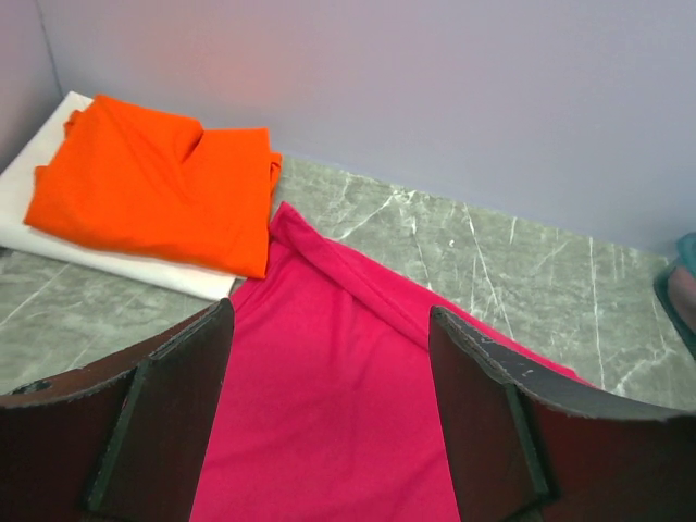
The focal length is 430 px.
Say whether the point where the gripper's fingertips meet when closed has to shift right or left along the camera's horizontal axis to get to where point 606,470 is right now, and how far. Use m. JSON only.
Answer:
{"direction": "right", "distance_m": 0.038}

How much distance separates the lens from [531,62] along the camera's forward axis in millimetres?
498

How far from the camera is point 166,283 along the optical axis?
1.452 feet

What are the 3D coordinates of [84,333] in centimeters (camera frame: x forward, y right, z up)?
(40.2, -25.0, -6.6)

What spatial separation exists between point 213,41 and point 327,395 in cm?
42.6

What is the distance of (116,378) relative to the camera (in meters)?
0.079

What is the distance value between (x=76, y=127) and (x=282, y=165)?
0.814 feet

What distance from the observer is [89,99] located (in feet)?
1.743

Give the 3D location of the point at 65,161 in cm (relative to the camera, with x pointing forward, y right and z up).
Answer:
(42.7, -28.5, 10.4)

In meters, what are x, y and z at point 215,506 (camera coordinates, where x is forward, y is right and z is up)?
(0.354, -0.110, -0.204)

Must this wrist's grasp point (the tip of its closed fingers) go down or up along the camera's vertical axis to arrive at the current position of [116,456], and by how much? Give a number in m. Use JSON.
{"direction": "down", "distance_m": 0.017}

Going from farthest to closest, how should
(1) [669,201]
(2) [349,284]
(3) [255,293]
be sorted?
(1) [669,201] → (2) [349,284] → (3) [255,293]

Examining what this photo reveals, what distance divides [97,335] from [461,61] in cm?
49.6

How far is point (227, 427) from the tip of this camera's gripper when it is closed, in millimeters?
295

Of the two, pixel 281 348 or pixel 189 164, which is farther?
pixel 189 164

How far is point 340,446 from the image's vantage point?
410mm

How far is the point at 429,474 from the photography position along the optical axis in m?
0.420

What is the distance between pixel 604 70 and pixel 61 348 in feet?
2.157

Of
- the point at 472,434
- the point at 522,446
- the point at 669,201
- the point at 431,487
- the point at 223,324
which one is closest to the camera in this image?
the point at 522,446

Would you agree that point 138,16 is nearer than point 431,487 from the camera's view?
No

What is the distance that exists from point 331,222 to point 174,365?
0.476m

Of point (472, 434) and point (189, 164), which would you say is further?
point (189, 164)

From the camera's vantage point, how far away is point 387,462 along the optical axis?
0.415m

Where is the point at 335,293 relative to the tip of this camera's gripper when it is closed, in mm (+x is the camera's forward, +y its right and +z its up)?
(353, -7, -17)

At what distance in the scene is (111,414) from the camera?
74 millimetres

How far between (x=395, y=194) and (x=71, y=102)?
439mm

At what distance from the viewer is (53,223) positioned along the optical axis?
40.8 centimetres
